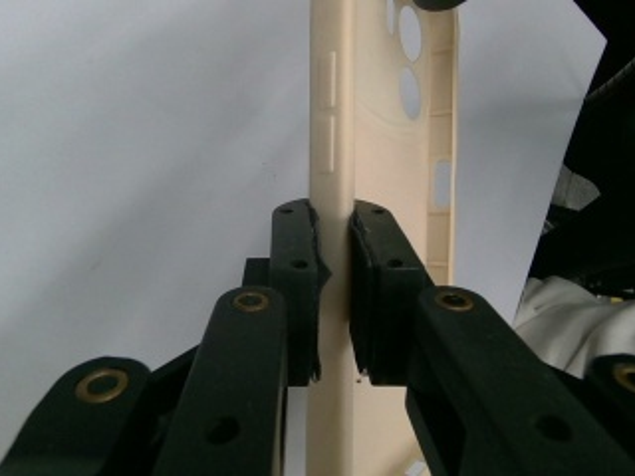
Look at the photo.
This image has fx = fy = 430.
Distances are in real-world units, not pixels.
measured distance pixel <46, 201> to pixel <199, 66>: 97 mm
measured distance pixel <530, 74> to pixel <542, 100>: 24 mm
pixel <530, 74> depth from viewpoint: 359 mm
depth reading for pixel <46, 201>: 160 mm
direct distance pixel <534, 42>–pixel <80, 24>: 358 mm
